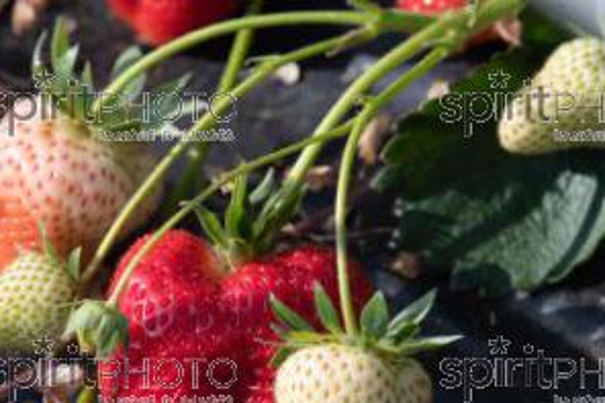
Operator: need distance the point at (x=92, y=156) to the ripe red strawberry at (x=227, y=373)
(Unit: cm)
Robot: Taking depth into account, the point at (x=92, y=156) and the ripe red strawberry at (x=227, y=373) are 5.2 cm apart.
Operator: Find the depth of the strawberry plant leaf at (x=497, y=189). (Unit: cm)
Robot: The range from the camera to the strawberry plant leaf at (x=497, y=189) is 50.9 cm.
Operator: The green unripe strawberry at (x=352, y=399) is how far from the camera? (Unit: cm)
Robot: The green unripe strawberry at (x=352, y=399) is at a depth of 43.7 cm.
Operator: how far is the strawberry calyx at (x=366, y=334) from the strawberry plant leaf at (x=497, y=189) in real life
(Unit: cm)
Robot: The vector from the strawberry plant leaf at (x=497, y=189) to the strawberry calyx at (x=366, y=334) has a length of 7.7 cm.
Operator: What's the z-distance of the point at (x=48, y=168) from the camera? (Unit: cm)
Robot: Looking through the camera, the point at (x=48, y=168) is about 48.1 cm away.
Operator: depth from camera for the strawberry calyx at (x=366, y=334)
(Unit: cm)
Robot: The strawberry calyx at (x=366, y=334) sits 44.4 cm from the camera.
Operator: distance from camera to the ripe red strawberry at (x=227, y=373)? (Unit: cm)
Robot: The ripe red strawberry at (x=227, y=373) has a depth from the camera of 45.8 cm.
